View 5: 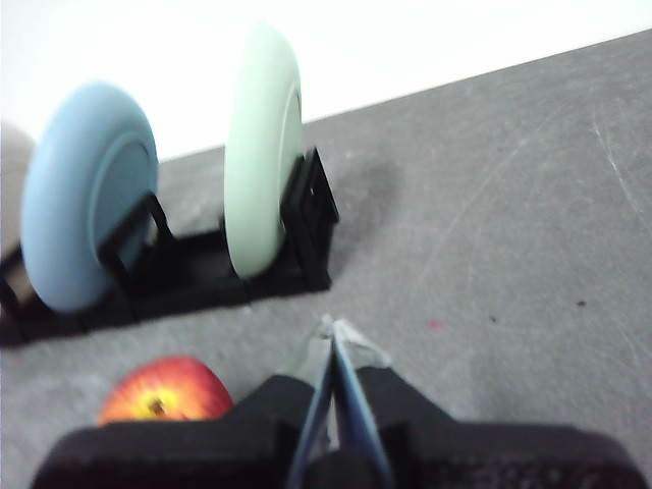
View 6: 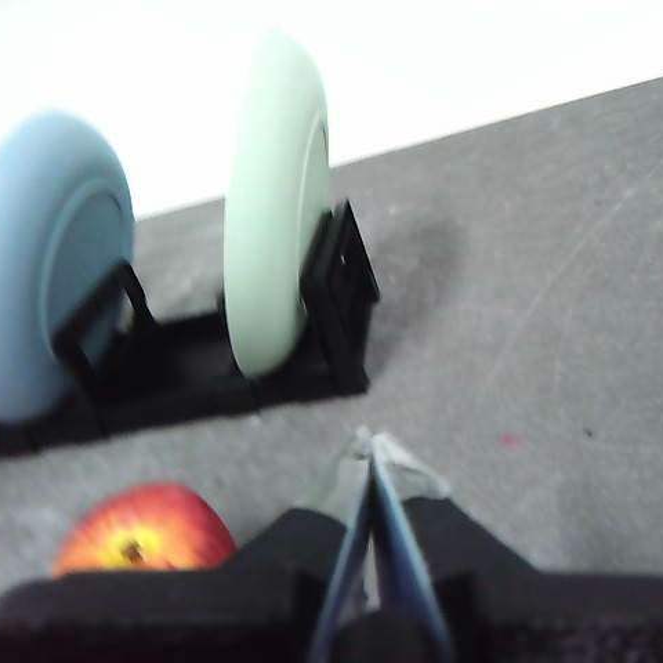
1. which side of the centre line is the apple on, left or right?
left
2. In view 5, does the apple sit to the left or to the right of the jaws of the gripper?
left
